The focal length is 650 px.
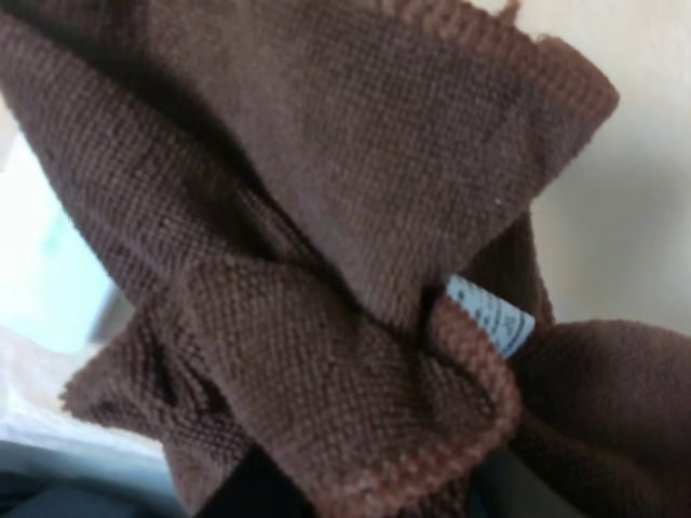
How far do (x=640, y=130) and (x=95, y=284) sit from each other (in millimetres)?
255

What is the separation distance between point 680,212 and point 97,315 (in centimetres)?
27.3

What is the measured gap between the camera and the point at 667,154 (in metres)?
0.263

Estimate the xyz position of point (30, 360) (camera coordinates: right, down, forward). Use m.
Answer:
(-0.172, 0.054, 0.362)

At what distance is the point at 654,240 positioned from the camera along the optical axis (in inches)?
10.89

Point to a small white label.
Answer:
(489, 313)

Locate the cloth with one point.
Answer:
(324,270)

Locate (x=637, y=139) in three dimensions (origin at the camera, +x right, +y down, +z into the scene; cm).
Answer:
(11.7, -4.9, 26.2)

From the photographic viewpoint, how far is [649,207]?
27.2 cm

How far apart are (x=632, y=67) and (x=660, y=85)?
1.3 cm

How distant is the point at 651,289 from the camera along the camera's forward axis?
28.5 cm

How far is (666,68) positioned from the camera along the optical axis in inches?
9.90

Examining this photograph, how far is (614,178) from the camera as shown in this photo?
0.269m

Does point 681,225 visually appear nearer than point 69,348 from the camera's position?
Yes

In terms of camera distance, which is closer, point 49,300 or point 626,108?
point 626,108

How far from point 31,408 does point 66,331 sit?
0.076 m

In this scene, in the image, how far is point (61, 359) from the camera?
1.166ft

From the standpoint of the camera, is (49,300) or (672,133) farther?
(49,300)

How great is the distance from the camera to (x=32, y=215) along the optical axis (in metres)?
0.314
